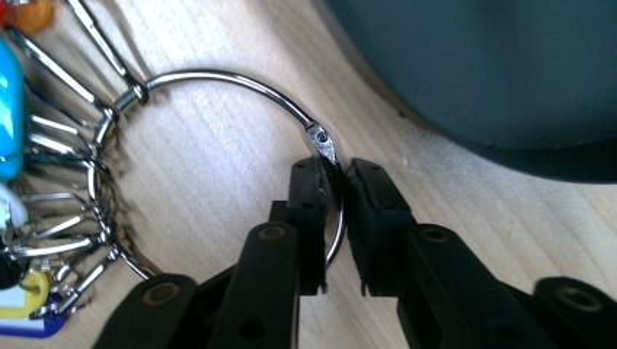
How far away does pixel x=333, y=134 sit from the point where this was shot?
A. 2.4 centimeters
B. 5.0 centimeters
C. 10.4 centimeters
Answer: C
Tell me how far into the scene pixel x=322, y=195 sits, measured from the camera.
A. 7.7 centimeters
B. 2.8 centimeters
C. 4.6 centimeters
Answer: A
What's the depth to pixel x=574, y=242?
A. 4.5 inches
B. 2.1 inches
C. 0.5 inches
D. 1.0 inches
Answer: A
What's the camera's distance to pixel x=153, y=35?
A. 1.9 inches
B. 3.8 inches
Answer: B
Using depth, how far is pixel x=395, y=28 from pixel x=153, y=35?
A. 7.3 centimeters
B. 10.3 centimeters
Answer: A
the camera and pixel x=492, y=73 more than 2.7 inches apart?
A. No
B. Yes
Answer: B
